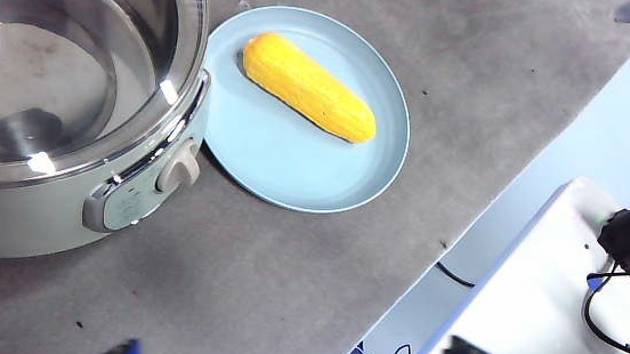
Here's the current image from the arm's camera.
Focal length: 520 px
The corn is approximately 46 mm in width.
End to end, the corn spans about 137 mm.
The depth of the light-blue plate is 450 mm.
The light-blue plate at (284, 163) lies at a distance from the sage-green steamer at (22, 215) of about 224 mm.
